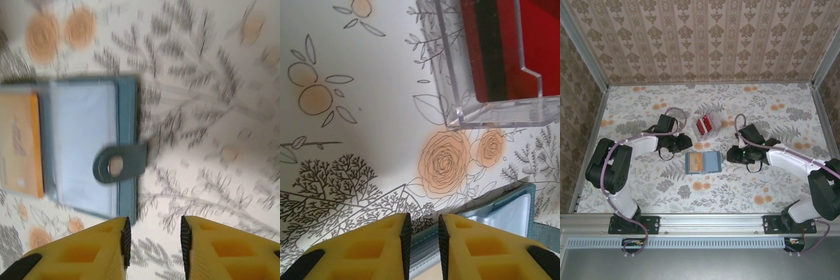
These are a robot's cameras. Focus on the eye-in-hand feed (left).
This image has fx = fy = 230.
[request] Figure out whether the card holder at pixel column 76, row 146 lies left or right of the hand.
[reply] Left!
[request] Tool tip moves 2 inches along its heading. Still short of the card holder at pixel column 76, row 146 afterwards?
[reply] Yes.
